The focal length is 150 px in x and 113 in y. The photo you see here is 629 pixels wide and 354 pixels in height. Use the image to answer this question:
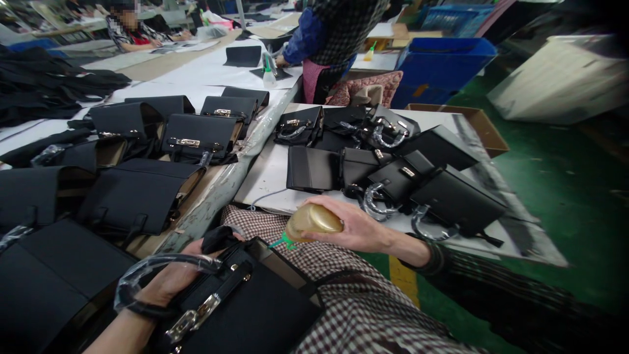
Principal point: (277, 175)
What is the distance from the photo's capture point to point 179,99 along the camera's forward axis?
20.27 inches

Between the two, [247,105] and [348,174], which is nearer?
[348,174]

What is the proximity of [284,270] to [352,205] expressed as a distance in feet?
0.690

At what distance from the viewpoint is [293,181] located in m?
0.452

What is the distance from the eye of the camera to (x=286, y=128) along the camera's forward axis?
2.271 ft

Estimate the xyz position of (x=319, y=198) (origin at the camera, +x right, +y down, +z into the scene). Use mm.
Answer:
(63, 45, 229)

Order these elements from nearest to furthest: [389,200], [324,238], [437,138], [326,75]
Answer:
[324,238] < [389,200] < [437,138] < [326,75]

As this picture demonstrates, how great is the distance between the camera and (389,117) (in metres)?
0.538

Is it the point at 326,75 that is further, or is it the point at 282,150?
the point at 326,75

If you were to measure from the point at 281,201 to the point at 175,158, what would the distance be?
0.359 metres

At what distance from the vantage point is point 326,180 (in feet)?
1.633

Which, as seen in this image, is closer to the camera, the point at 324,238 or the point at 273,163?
the point at 324,238

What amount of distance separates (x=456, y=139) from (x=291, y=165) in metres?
0.580

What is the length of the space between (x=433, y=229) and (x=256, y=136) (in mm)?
653

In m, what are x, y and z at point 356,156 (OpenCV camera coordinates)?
(0.266, -0.087, 0.512)

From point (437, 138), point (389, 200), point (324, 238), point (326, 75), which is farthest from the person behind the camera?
point (326, 75)

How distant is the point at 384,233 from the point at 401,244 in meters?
0.027

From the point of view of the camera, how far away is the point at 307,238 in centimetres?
20.7

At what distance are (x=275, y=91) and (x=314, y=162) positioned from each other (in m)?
0.558

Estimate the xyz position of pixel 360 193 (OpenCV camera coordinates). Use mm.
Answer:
(254, 71, 464)

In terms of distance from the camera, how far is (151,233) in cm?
30.9

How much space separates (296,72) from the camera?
0.853m

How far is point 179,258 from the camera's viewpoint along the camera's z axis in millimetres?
204
